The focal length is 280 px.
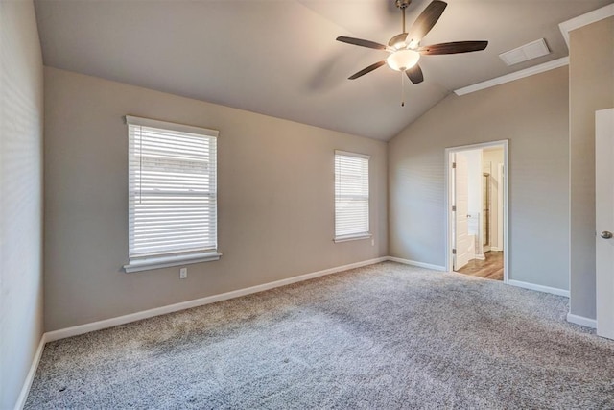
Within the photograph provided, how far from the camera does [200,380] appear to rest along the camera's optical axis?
1.99 meters

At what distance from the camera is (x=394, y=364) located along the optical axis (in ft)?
7.11

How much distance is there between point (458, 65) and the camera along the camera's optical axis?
3.86m

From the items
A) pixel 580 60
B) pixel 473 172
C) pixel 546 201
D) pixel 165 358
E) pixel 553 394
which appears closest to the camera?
pixel 553 394

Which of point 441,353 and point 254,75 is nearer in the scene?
point 441,353

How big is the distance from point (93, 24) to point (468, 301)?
4823mm

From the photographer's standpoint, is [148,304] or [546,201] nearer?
[148,304]

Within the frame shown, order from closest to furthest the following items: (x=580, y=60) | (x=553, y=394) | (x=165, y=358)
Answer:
(x=553, y=394) → (x=165, y=358) → (x=580, y=60)

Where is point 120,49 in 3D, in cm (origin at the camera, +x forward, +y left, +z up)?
(257, 171, 142)

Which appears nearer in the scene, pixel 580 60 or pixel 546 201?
pixel 580 60

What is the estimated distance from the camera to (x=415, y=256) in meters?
5.38

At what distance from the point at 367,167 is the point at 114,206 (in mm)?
4140

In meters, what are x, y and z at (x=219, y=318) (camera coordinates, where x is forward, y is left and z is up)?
(3.03, 0.95, -1.22)

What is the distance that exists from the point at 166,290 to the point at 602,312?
4333 mm

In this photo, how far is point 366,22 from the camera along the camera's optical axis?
2.89m

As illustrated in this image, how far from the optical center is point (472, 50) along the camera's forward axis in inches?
91.1

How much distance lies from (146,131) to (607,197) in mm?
4532

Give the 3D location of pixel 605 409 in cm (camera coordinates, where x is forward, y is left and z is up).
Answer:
(169, -179, -123)

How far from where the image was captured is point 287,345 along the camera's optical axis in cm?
247

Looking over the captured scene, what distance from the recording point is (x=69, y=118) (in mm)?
2609

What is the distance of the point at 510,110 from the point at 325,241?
11.2 feet

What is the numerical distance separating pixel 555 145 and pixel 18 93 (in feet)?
18.1

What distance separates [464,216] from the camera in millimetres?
5316
